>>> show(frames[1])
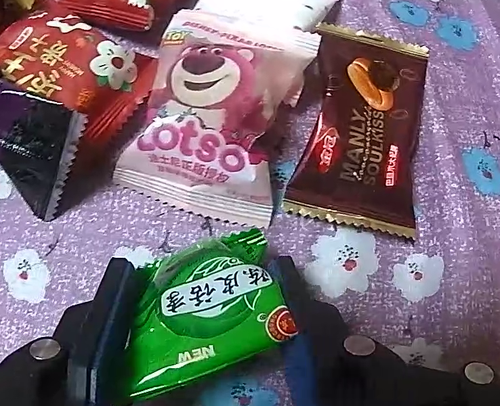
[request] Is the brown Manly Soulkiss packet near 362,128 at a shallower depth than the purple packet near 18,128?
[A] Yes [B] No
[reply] B
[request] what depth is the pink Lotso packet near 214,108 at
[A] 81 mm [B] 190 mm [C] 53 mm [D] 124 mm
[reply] D
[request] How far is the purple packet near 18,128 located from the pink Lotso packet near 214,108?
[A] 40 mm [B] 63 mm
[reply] B
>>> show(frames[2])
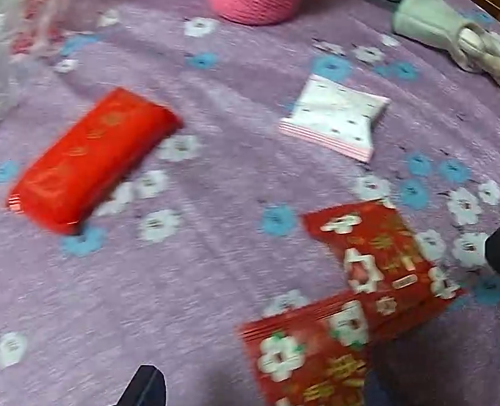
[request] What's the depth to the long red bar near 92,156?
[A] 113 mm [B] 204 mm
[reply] B
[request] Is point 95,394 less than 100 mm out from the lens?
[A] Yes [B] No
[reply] B
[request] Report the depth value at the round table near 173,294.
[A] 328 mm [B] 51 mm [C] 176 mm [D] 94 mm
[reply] C
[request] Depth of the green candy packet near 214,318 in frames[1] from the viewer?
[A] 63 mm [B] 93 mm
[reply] B
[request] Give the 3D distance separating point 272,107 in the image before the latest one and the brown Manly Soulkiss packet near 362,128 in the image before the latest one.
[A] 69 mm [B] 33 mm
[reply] B
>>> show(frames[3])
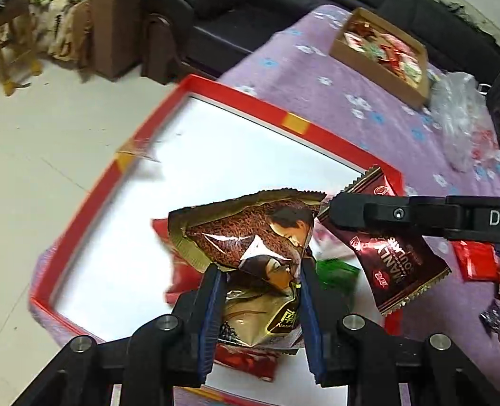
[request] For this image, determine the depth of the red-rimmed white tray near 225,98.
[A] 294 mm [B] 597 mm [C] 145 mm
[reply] A
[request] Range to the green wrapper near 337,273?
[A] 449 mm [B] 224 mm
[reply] B
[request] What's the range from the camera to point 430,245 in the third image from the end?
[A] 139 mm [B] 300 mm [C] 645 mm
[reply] A
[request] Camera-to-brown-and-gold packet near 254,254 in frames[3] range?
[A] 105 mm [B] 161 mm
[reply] A
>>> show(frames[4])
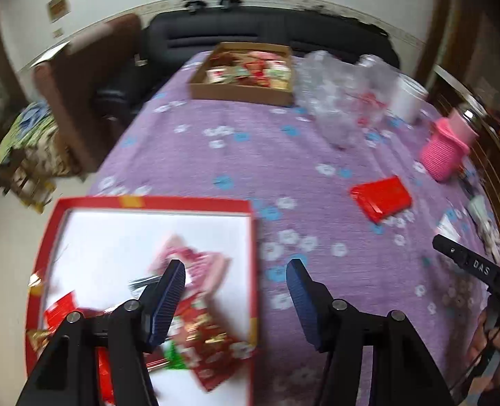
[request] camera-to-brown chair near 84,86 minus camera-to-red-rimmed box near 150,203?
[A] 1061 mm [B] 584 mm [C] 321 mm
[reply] B
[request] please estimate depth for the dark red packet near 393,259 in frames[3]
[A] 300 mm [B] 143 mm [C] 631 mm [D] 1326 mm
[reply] B
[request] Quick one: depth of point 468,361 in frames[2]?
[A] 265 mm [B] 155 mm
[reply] B
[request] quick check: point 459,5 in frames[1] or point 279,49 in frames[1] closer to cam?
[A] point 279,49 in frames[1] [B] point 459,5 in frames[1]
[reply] A
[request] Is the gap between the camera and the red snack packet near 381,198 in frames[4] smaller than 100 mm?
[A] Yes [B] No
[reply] B
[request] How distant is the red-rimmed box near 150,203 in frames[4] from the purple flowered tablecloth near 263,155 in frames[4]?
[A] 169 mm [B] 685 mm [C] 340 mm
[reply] A
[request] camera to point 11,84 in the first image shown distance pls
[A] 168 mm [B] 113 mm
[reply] B
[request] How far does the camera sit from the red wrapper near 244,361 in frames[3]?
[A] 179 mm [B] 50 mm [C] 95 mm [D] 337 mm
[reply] A
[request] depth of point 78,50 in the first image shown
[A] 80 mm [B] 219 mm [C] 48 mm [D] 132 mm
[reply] D
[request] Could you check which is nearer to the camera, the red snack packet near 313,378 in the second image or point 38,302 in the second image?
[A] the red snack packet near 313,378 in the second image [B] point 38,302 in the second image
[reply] A
